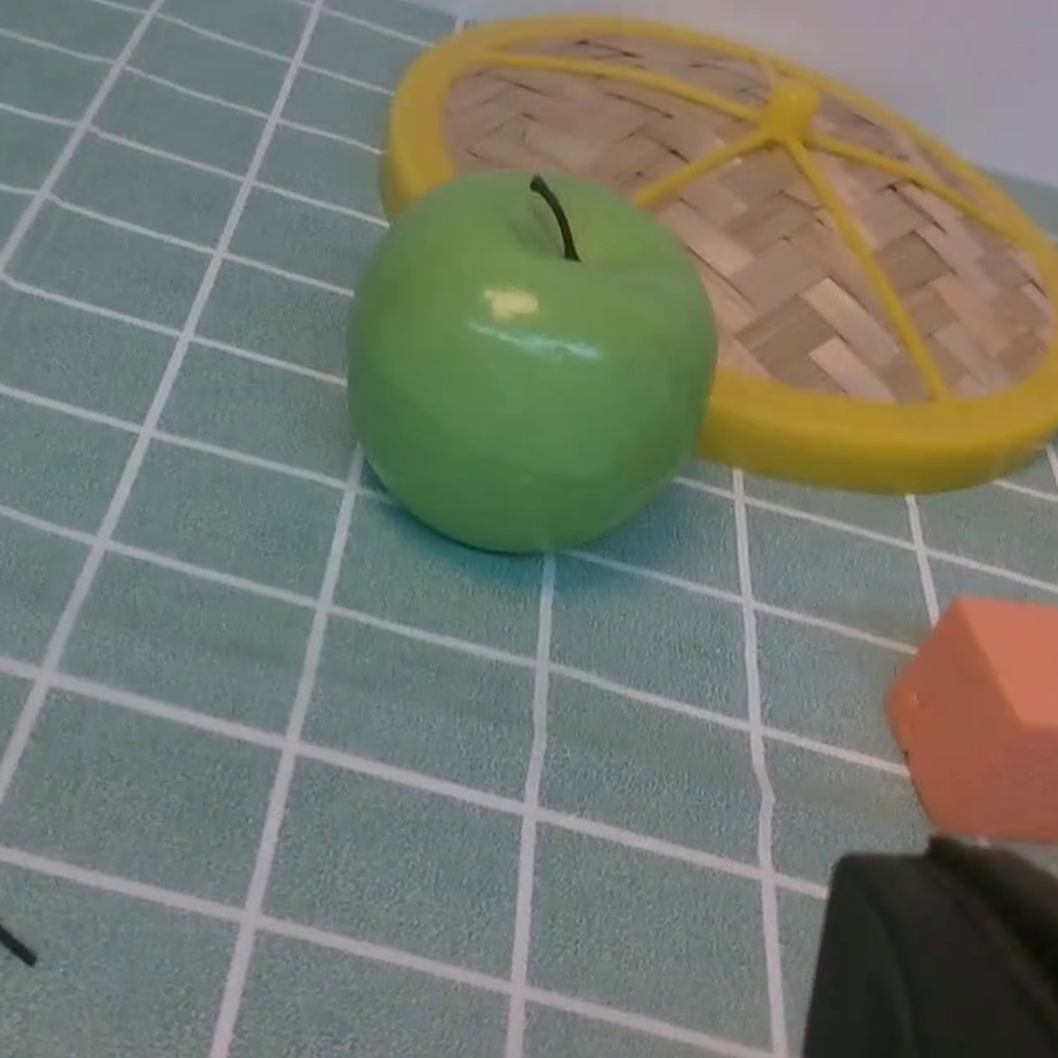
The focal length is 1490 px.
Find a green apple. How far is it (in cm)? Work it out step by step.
Pixel: (530, 308)
Edge pixels: (507, 552), (552, 177)
Size in the image = sqrt((552 - 507)^2 + (552 - 177)^2) = 378 px
Actual size: about 8.0 cm
Distance = focal length * actual size / size in the image = 1490 * 8.0 / 378 = 31.5 cm
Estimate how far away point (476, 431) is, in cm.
30.7
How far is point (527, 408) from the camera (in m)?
0.302
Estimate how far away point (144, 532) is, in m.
0.320
